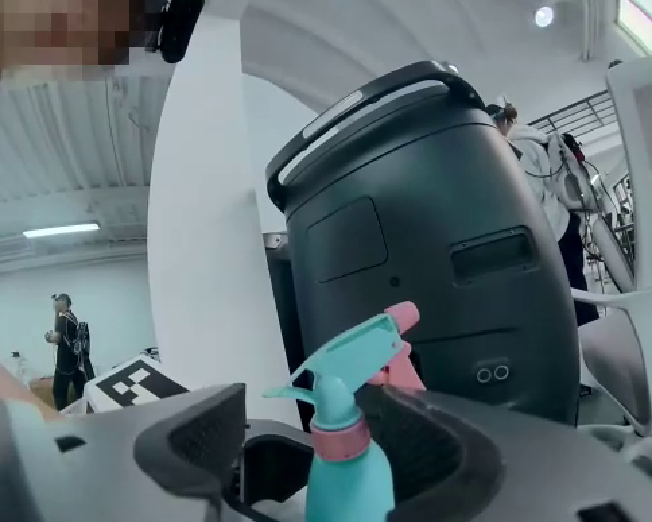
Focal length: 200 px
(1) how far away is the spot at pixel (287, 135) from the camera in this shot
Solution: 2128 mm
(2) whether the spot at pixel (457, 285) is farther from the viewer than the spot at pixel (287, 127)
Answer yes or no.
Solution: No
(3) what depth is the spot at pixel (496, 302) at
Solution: 228 mm
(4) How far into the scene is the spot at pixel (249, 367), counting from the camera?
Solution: 341 mm
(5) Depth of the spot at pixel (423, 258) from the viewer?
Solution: 287 mm
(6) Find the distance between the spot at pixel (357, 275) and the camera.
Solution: 346 mm
